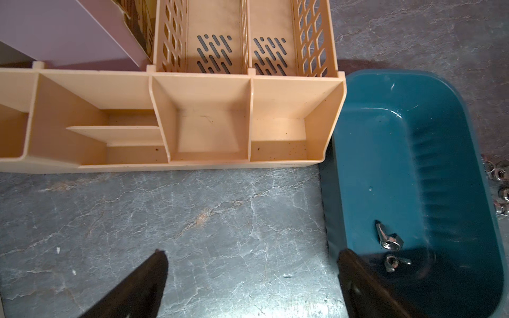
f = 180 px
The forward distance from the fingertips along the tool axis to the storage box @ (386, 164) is 15.8 centimeters.
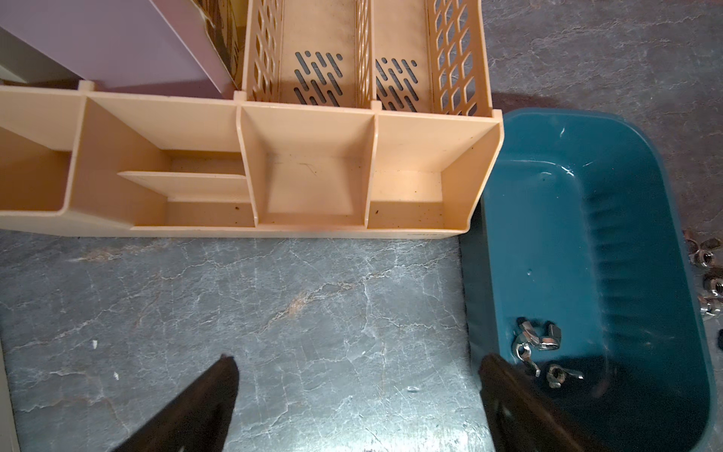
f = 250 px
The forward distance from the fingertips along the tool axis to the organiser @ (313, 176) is 13.8 centimeters.
